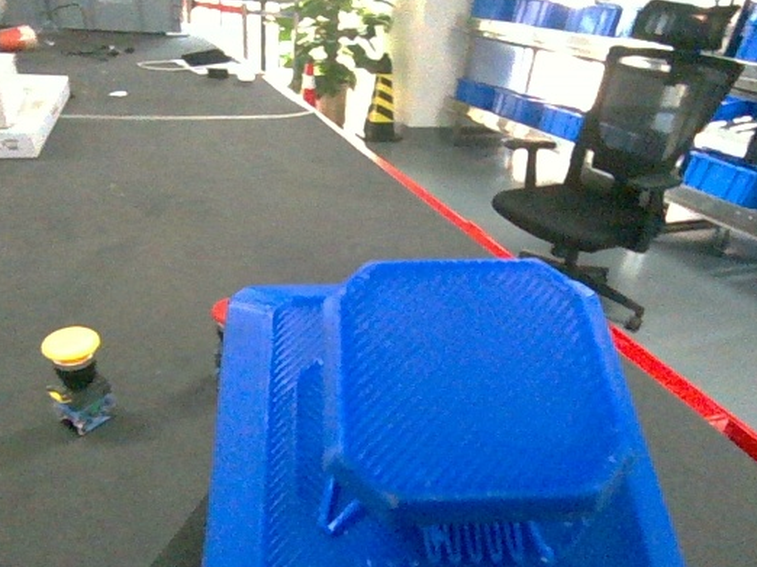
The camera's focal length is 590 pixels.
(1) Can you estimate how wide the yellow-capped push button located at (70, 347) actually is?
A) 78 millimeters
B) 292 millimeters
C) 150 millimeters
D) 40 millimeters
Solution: D)
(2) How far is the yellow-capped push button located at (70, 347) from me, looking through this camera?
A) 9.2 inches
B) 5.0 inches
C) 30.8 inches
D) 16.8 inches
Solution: D)
